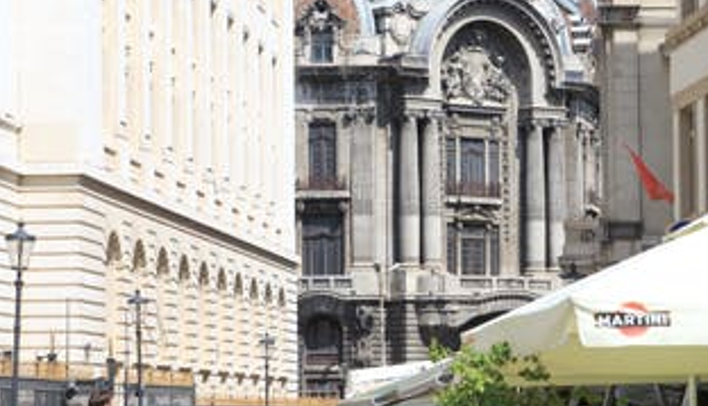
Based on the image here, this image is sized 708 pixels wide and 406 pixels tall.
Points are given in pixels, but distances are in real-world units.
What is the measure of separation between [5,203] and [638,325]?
4612cm

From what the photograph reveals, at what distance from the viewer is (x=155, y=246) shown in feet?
233

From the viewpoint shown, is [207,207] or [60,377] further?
[207,207]

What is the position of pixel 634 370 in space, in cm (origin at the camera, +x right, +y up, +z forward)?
(184, -110, 1783)

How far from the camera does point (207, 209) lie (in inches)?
3137

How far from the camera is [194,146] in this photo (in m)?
77.6

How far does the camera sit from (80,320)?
2428 inches

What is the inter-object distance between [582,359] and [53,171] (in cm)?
4442

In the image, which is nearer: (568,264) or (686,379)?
(686,379)

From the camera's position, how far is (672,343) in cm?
1416

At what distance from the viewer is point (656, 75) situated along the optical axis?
5731 cm

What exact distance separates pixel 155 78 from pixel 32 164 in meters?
10.7

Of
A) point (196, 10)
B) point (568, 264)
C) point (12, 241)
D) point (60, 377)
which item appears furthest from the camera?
point (196, 10)

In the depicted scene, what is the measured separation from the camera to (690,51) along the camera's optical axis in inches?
1962

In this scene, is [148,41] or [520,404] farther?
[148,41]

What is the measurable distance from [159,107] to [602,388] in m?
52.2

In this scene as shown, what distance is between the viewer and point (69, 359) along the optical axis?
60.3 meters

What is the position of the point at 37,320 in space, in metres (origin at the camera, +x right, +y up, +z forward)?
(-7.08, -2.64, 61.40)

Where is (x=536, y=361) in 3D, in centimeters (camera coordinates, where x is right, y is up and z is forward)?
(118, -102, 1752)

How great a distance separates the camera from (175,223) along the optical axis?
2889 inches

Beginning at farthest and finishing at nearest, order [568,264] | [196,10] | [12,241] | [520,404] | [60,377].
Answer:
[196,10]
[568,264]
[60,377]
[12,241]
[520,404]

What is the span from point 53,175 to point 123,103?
5661 millimetres

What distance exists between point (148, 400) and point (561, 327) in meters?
47.5
